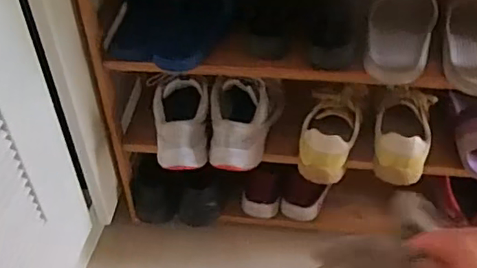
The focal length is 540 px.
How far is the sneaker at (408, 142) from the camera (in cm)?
88.1
